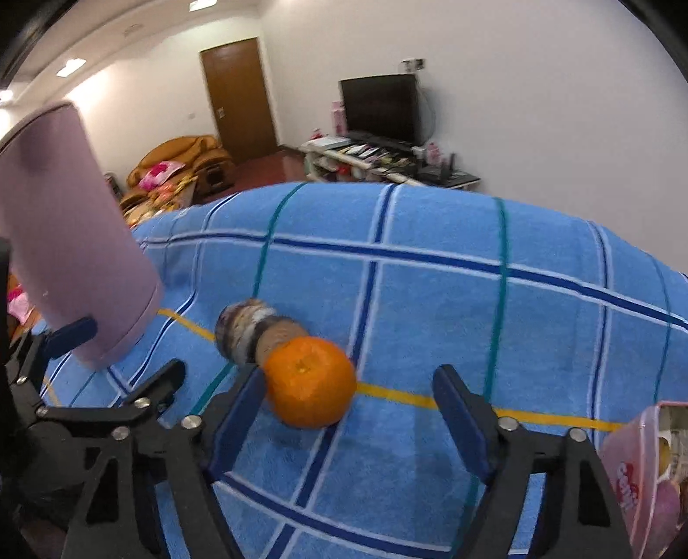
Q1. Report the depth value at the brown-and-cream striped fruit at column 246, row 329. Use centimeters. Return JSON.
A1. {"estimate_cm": 13}

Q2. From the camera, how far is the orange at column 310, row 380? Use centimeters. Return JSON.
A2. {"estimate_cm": 11}

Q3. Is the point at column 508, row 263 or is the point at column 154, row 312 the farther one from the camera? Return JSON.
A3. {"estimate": "point at column 154, row 312"}

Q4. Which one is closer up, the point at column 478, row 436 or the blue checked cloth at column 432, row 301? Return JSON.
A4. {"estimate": "point at column 478, row 436"}

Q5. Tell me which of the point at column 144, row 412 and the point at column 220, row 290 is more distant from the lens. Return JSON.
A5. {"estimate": "point at column 220, row 290"}

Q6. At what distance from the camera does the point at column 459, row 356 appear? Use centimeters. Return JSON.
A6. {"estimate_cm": 13}

